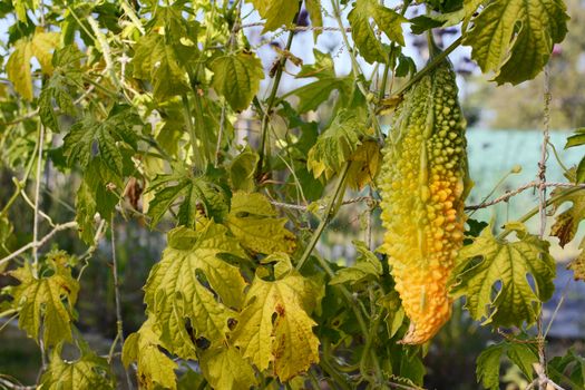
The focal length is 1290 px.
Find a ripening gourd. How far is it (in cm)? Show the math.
Location: (426, 200)
Edge pixels: (419, 342), (435, 68)
Size in pixels = √((435 - 419)² + (342 - 68)²) = 274 px
True size ≈ 17.6 cm
Depth = focal length × true size / size in pixels = 1290 × 17.6 / 274 = 82.9 cm
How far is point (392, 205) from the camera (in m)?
0.830
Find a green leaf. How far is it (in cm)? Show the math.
Location: (195, 288)
Edge pixels: (179, 356), (210, 221)
Size in pixels = √((210 - 179)² + (356 - 221)²) = 139 px
True size ≈ 9.9 cm
Depth = focal length × true size / size in pixels = 1290 × 9.9 / 139 = 91.9 cm
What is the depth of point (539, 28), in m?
0.799
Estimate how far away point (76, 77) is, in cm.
106.7
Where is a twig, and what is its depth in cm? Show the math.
Location: (272, 103)
Edge pixels: (256, 174), (292, 0)
Size in pixels = √((292 - 256)² + (174 - 0)²) = 178 px
True size ≈ 14.7 cm
Depth = focal length × true size / size in pixels = 1290 × 14.7 / 178 = 106.5 cm
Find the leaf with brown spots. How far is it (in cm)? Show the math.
Location: (279, 324)
Edge pixels: (279, 378), (283, 254)
Size in pixels = √((283 - 279)² + (378 - 254)²) = 124 px
True size ≈ 8.8 cm
Depth = focal length × true size / size in pixels = 1290 × 8.8 / 124 = 91.5 cm
